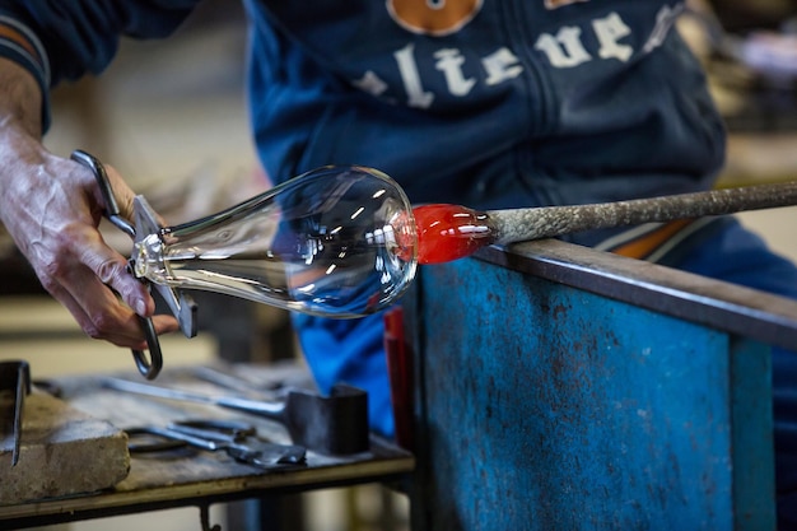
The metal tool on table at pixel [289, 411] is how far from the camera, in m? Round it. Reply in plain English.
Around 1.6 m.
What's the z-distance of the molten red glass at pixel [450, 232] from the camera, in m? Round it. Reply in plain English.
About 1.3 m from the camera.
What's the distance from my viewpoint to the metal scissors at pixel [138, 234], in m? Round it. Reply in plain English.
About 1.3 m.
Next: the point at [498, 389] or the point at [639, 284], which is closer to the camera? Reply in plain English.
It's the point at [639, 284].
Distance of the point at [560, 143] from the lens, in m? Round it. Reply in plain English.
Depth: 1.7 m.
